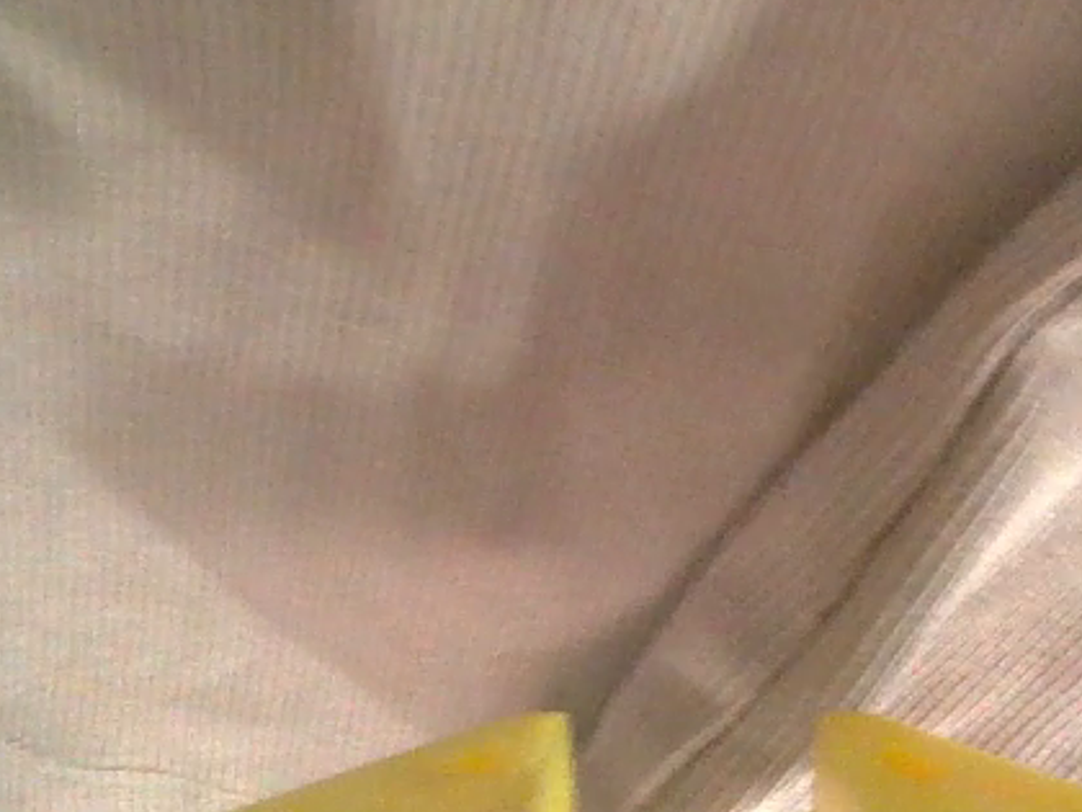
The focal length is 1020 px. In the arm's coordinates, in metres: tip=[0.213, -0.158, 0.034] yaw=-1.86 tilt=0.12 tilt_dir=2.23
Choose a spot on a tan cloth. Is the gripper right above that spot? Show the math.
Tan cloth: at (872, 439)
Spot straight below the gripper: (705, 594)
Gap right in the picture ≈ 0.017 m
Gap up in the picture ≈ 0.022 m
Picture right, in the arm's axes = (cos(yaw), sin(yaw)) = (cos(-1.86), sin(-1.86)) = (-0.285, -0.958)
Picture up, in the arm's axes = (-sin(yaw), cos(yaw)) = (0.958, -0.285)
Move = gap right · picture right + gap up · picture up = 0.017 · (-0.285, -0.958) + 0.022 · (0.958, -0.285) = (0.016, -0.023) m
Target = tip + move = (0.213, -0.158) + (0.016, -0.023) = (0.229, -0.181) m
Length of the move = √(0.016² + (-0.023)²) = 0.028 m
Lined up (within 0.02 m)? 0.028 ≥ 0.02, so no
